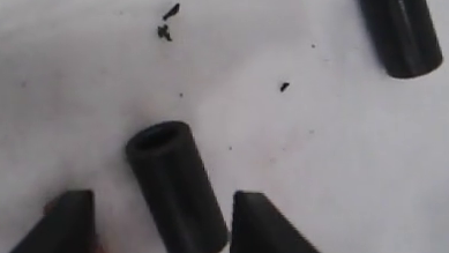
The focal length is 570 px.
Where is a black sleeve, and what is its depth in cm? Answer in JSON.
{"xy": [178, 191], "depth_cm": 13.9}
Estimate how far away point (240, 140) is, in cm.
16.6
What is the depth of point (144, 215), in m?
0.15
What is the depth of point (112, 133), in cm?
14.6
